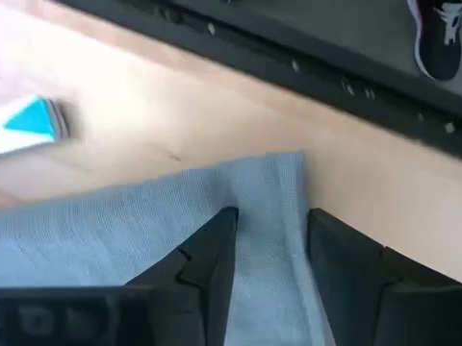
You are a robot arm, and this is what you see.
Question: Should the end effector go left or right so it's aligned with the small blue-and-white packet located at (0, 135)?
Answer: I'm going with left.

Question: Relative to the gripper's current aim, how far over and up or down is the folded grey napkin located at (135, 226)? Report lengths in cm. No need to be exact.
Answer: 5 cm left and 0 cm down, roughly.

Question: How far forward until the jaws are level with the small blue-and-white packet located at (0, 135)? Report lengths in cm. No need to be exact.
Answer: Approximately 1 cm.

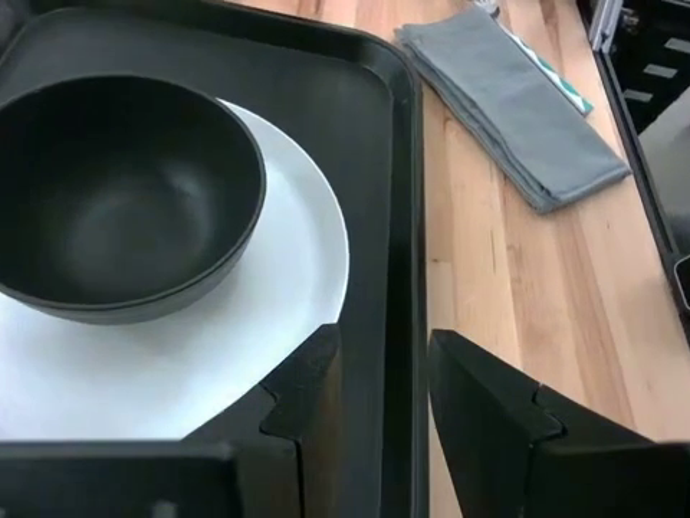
Question: Should the end effector go left or right so it's aligned with the napkin located at (511, 100)?
Answer: I'm going with right.

Question: How far forward until the jaws are level with the napkin located at (511, 100)? Report lengths in cm. No need to be exact.
Answer: Approximately 38 cm.

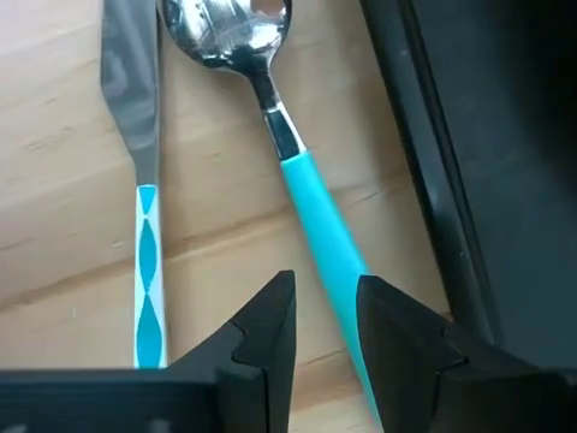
Question: Should the end effector go left or right so it's aligned with the knife located at (144, 181)?
Answer: I'm going with left.

Question: How far forward until the jaws are level with the knife located at (144, 181)? Report lengths in cm. No need to be exact.
Answer: Approximately 3 cm.

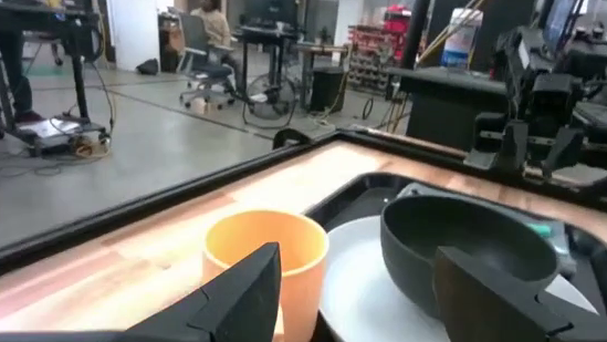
Question: Should the end effector go left or right so it's aligned with the cup located at (304, 283)?
Answer: I'm going with left.

Question: How far forward until the jaws are level with the cup located at (304, 283)? Report lengths in cm. No need to be exact.
Answer: Approximately 10 cm.

